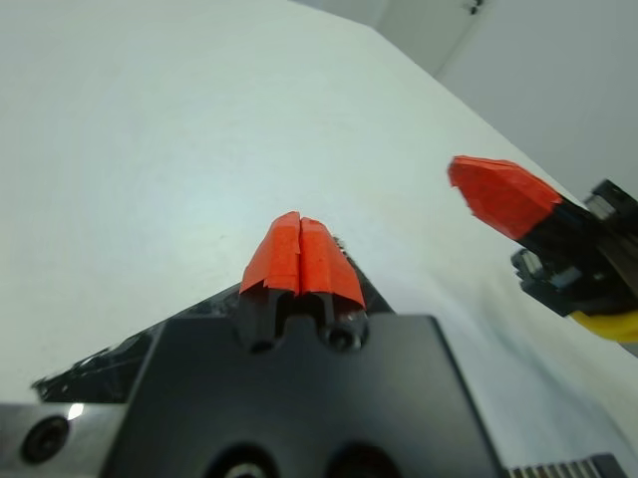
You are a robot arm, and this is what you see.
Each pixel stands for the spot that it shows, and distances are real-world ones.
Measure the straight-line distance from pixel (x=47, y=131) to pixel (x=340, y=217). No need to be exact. 20 cm
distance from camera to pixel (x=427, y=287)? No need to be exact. 23 cm
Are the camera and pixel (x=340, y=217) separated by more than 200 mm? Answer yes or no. yes
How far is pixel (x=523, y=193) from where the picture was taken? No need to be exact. 17 cm
